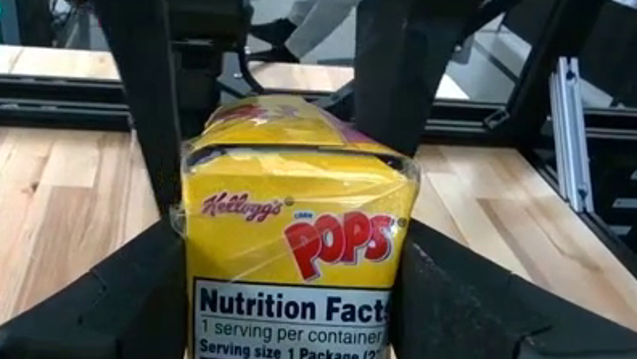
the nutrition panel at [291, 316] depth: 0.09 m.
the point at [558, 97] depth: 0.56 m.
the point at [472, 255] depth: 0.09 m.
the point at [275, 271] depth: 0.09 m.
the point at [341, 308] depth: 0.09 m.
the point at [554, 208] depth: 0.54 m.
